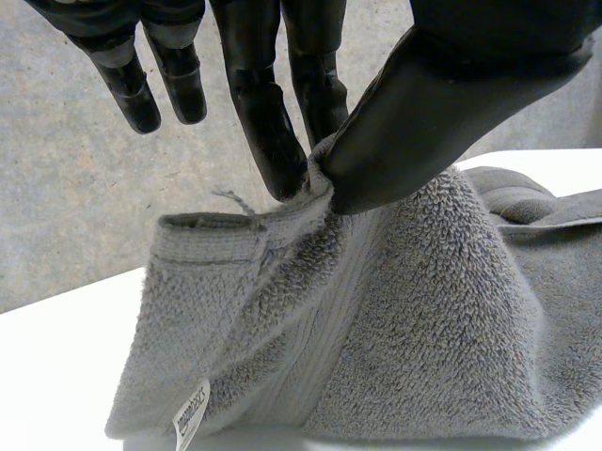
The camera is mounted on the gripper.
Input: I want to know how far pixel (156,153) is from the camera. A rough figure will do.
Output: 639 millimetres
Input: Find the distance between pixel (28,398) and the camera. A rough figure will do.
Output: 372 millimetres
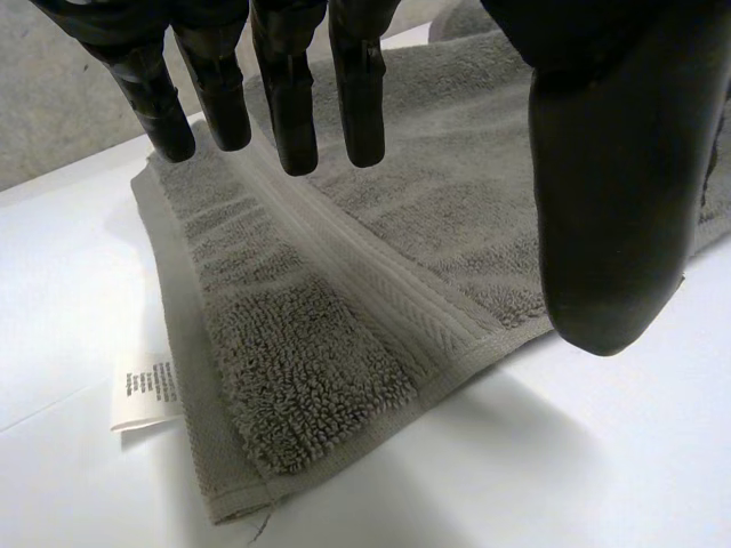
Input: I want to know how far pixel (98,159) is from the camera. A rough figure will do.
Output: 593 millimetres
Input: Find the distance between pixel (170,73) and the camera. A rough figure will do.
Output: 633 millimetres
